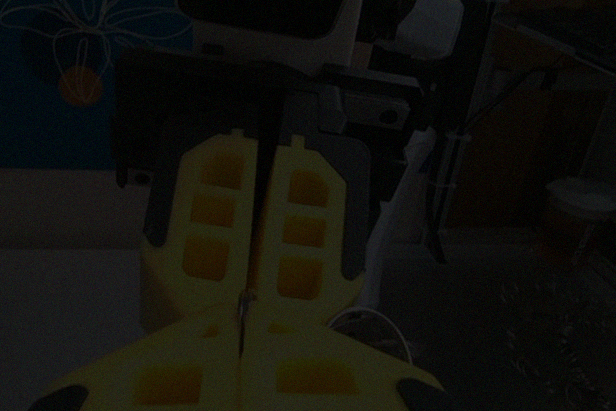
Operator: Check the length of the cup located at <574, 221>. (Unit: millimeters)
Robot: 143 mm.
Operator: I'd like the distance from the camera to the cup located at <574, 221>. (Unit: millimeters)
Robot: 768 mm, roughly.
